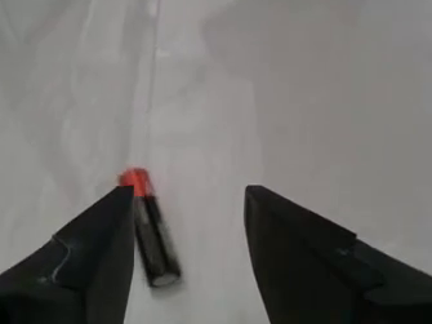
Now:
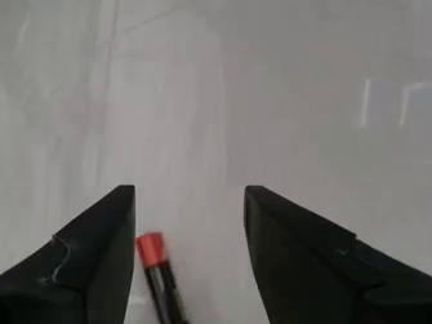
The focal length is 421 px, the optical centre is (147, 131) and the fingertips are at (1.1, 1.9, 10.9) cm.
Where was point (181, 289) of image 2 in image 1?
[169, 228]
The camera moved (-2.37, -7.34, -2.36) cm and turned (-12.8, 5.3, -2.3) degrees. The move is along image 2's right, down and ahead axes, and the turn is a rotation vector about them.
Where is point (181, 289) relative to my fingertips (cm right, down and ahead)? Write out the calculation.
Same point in image 1: (169, 228)
Lens distortion: small
Corrected for the turn = (169, 228) rotated by (12.8, -5.3, 2.3) degrees = (128, 132)
Disparity in y = 132 - 289 = -157 px
Pixels from centre = 132 - 131 = 1 px
Depth = (focal length * move down - pixels from centre * move ahead) / disparity = (421 * (-7.34) - 1 * (-2.36)) / (-157) = (-3090.14 - (-2.36)) / (-157) = -3087.78 / (-157) = 19.7 cm
Right of the camera = (x - centre x) * depth / focal length = (181 - 147) * 19.7 / 421 = 1.6 cm
Down from the camera = (y - centre y) * depth / focal length = (289 - 131) * 19.7 / 421 = 7.4 cm
From the fingertips = (right, down, depth) - fingertips = (1.6, 7.4, 19.7) - (1.1, 1.9, 10.9) = (0.5, 5.5, 8.8) cm
If I closed now, would that point be between the fingertips? no
